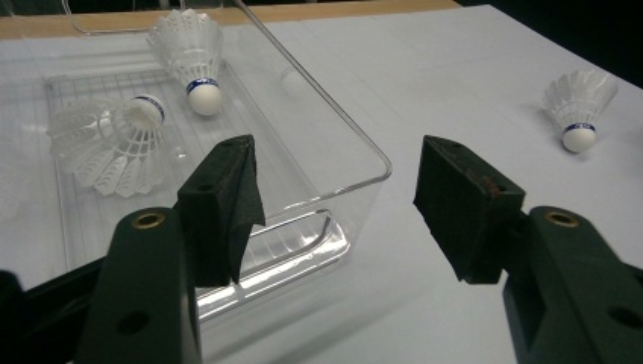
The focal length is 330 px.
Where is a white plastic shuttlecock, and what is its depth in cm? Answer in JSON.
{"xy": [580, 94], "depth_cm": 32.9}
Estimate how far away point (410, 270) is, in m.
0.210
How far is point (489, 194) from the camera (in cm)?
7.7
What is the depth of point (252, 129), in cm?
27.7
